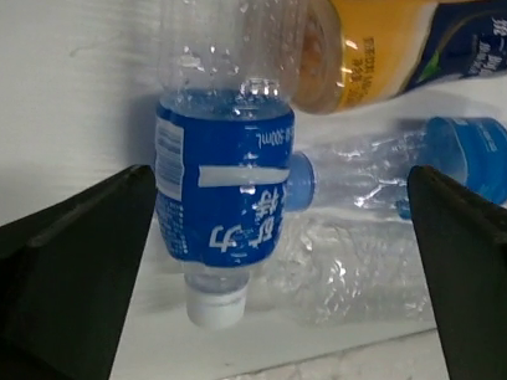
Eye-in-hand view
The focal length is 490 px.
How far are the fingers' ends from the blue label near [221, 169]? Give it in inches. 2.2in
